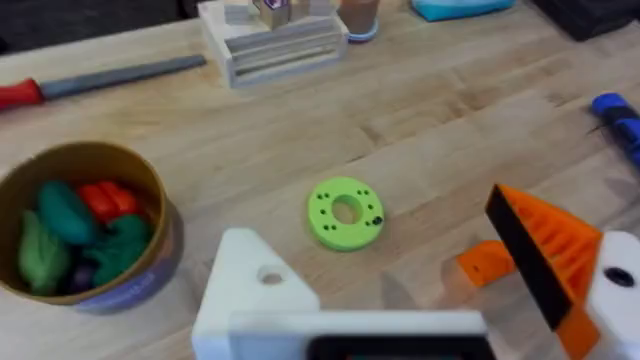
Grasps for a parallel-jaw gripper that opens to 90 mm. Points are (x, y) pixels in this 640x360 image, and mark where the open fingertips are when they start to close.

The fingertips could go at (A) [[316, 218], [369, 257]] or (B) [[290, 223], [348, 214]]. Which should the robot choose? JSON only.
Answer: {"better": "B", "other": "finger_hits_object"}

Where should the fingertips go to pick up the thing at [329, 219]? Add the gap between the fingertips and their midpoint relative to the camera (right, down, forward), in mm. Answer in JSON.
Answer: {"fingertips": [[344, 215], [385, 237]], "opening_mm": 54, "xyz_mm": [55, 50, 426]}

